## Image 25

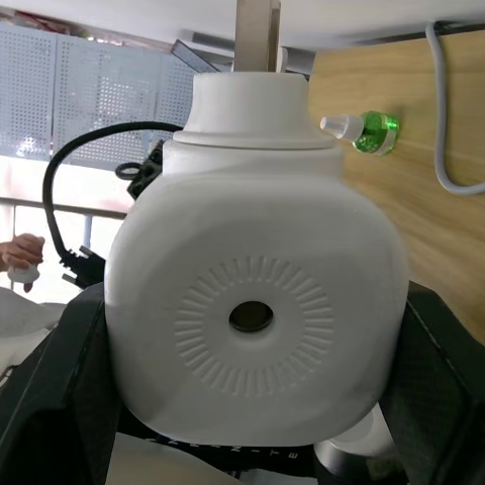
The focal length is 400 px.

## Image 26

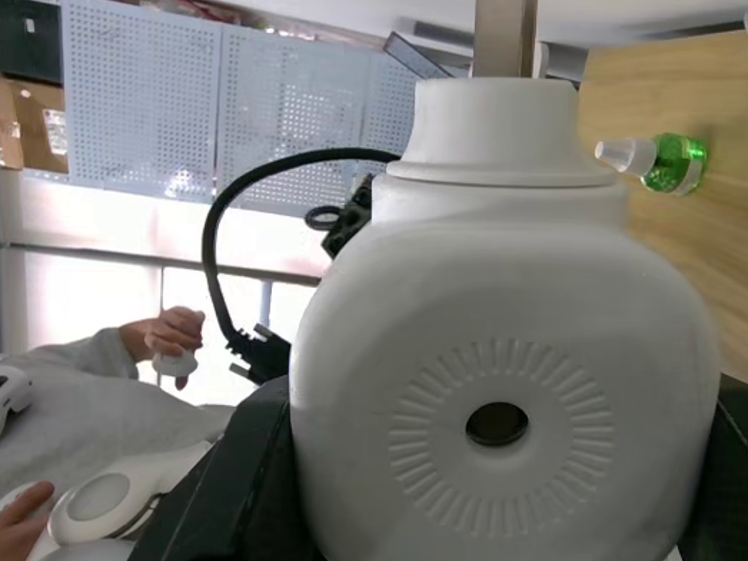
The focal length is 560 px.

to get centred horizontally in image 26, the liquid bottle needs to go left.
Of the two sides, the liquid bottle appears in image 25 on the right.
